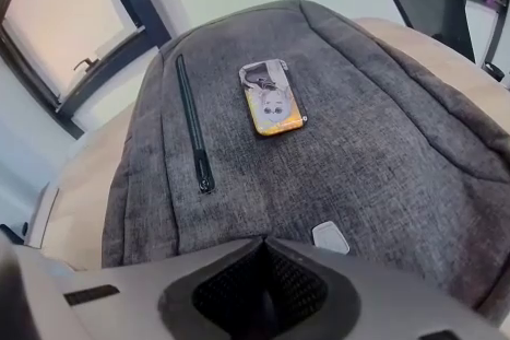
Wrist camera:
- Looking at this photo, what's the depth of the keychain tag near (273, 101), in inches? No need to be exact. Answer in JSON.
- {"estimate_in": 5}
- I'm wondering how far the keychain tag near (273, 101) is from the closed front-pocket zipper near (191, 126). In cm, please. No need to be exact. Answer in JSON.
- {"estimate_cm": 8}
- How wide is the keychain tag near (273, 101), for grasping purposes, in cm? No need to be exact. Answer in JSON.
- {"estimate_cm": 4}
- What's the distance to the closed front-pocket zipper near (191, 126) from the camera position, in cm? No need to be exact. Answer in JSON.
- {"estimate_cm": 15}
